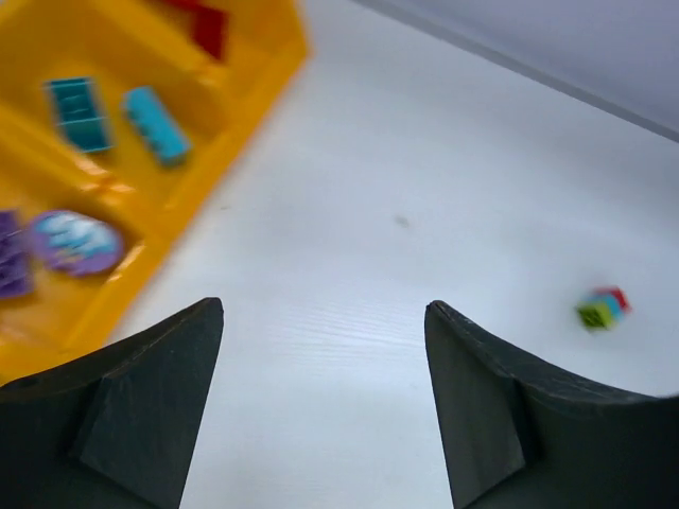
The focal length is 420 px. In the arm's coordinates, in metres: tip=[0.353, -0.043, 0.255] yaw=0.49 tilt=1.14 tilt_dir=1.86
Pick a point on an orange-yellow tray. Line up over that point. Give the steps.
Orange-yellow tray: pixel (128, 45)
Going straight down, the gripper lands at: (219, 333)
Gap right in the picture ≈ -0.092 m
Gap up in the picture ≈ 0.217 m
Picture right, in the arm's axes = (cos(yaw), sin(yaw)) = (cos(0.49), sin(0.49)) = (0.882, 0.471)
Picture up, in the arm's axes = (-sin(yaw), cos(yaw)) = (-0.471, 0.882)
Move = gap right * picture right + gap up * picture up = -0.092 * (0.882, 0.471) + 0.217 * (-0.471, 0.882) = (-0.183, 0.148) m
Goal = tip + move = (0.353, -0.043) + (-0.183, 0.148) = (0.170, 0.105) m
Distance to move = sqrt((-0.183)^2 + 0.148^2) = 0.235 m
Already lined up (within 0.02 m)? 0.235 >= 0.02, so no
